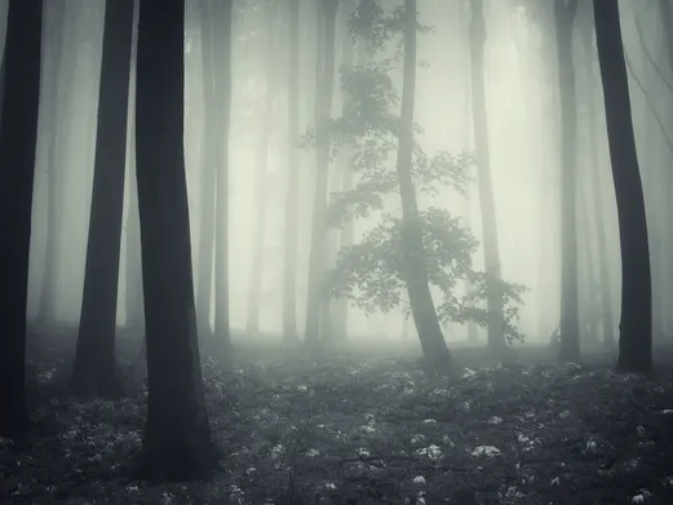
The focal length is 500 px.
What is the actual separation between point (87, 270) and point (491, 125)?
35438 mm

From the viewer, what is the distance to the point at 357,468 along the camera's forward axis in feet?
23.8

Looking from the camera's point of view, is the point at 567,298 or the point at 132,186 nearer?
the point at 567,298

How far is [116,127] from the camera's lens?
11.5m

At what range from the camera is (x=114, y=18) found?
11.9 meters

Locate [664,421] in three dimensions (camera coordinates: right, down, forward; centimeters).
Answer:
(513, 265, 769)

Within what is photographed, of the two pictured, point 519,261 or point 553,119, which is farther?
point 519,261

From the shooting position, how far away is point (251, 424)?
935 centimetres

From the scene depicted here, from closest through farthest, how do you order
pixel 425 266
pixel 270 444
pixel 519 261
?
pixel 270 444 → pixel 425 266 → pixel 519 261

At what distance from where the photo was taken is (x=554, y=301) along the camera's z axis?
134ft

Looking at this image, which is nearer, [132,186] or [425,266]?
[425,266]

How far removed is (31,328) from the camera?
1702cm

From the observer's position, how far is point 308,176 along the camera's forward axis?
32.5 metres

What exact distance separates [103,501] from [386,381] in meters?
7.89

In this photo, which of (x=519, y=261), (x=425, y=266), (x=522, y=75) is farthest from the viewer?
(x=519, y=261)

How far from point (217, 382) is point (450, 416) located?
18.2 ft

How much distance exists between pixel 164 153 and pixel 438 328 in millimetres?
10403

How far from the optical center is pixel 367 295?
15.2 meters

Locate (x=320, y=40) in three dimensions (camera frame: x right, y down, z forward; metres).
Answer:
(-0.72, -9.93, 23.62)

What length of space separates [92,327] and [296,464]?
6214 millimetres

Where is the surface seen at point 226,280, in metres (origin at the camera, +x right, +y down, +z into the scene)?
(-4.20, 1.09, 19.46)

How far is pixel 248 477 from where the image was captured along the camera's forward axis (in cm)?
701

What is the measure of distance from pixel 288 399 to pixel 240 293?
43.5 m
